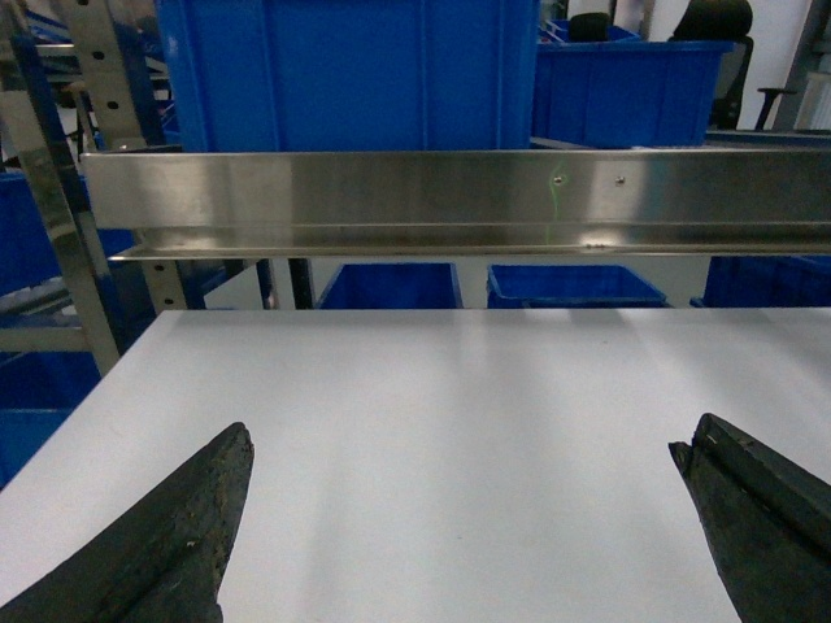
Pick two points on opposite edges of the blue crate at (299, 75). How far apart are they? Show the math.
Real span ≈ 31.7 cm
Opposite edges: (170, 75), (533, 75)
Span in the image = 533 - 170 = 363 px
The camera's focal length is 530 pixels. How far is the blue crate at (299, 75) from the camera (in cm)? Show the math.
Depth = focal length * real span / span in the image = 530 * 31.7 / 363 = 46.3 cm
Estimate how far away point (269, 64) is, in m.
0.445
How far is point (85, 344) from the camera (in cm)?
69.5
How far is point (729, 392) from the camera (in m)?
0.455
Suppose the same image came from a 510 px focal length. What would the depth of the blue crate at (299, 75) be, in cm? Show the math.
Depth = focal length * real span / span in the image = 510 * 31.7 / 363 = 44.5 cm
